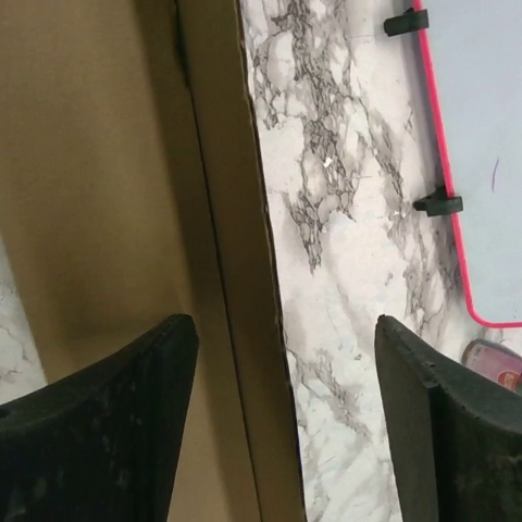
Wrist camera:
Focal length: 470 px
Suppose you stand behind the camera facing the same way. Which shoulder, right or left, is the cardboard at [100, 86] farther from?
right
To remove the pink-capped bottle at [488, 358] from the shot by discarding one half, right or left, which half goes?
right
